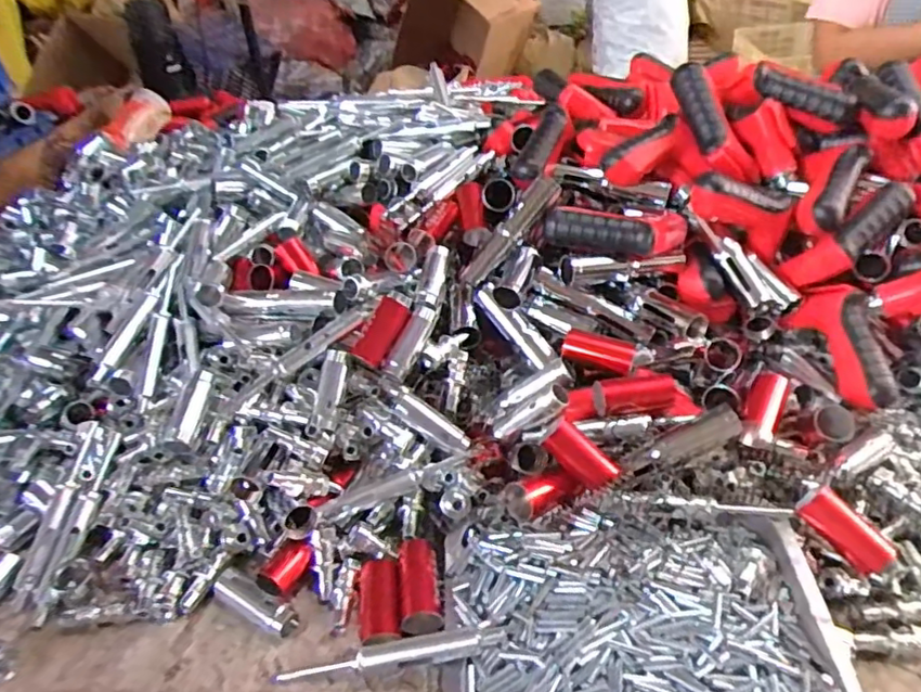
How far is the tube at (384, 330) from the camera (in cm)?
56.4
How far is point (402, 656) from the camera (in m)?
0.425
